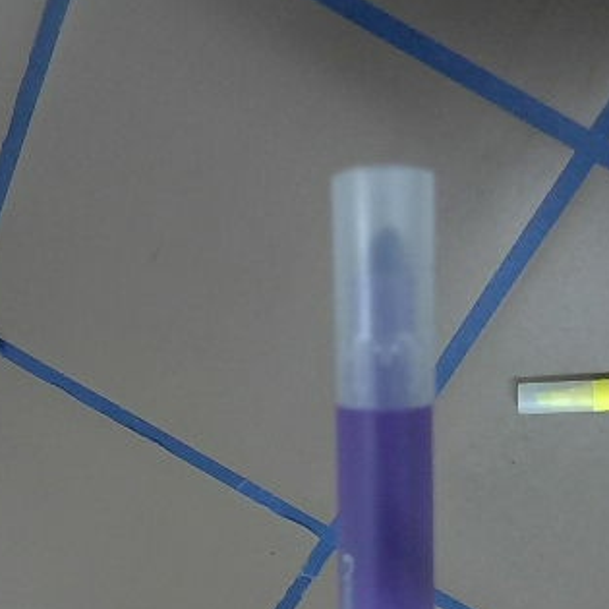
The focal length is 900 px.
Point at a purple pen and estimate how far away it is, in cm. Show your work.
Pixel: (381, 205)
Opposite edges: (339, 531), (432, 531)
Span in pixels = 432 − 339 = 93 px
True span ≈ 1.5 cm
Depth = focal length × true span / span in pixels = 900 × 1.5 / 93 = 14.5 cm
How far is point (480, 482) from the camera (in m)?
0.466
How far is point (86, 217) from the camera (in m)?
0.449
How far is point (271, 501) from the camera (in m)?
0.499
